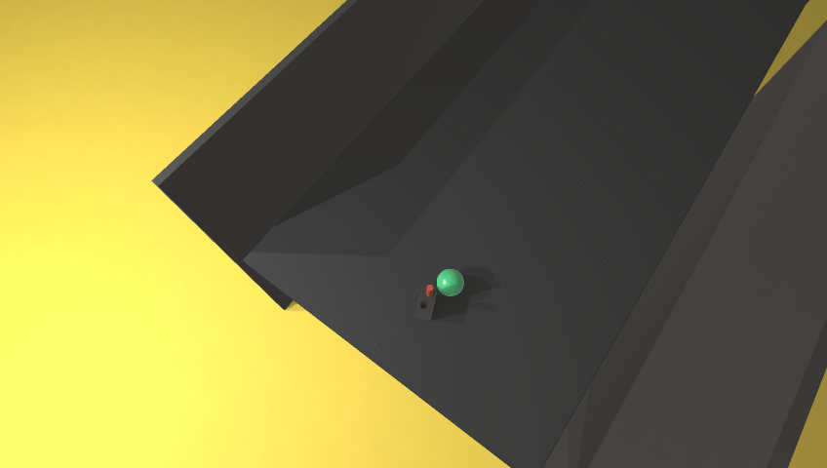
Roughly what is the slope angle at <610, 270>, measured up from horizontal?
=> 0 degrees.
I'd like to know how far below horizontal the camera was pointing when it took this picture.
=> 66 degrees.
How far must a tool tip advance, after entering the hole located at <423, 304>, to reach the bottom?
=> 1 inch.
